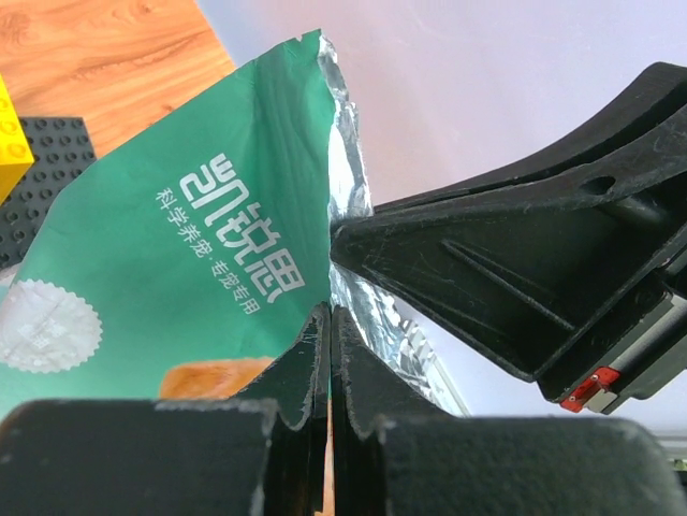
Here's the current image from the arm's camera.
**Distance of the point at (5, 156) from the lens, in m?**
0.298 m

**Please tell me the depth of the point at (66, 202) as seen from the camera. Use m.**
0.152 m

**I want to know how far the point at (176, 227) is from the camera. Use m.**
0.152 m

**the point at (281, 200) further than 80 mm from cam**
yes

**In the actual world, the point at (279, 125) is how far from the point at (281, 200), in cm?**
2.2 cm

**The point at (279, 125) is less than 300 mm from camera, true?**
yes

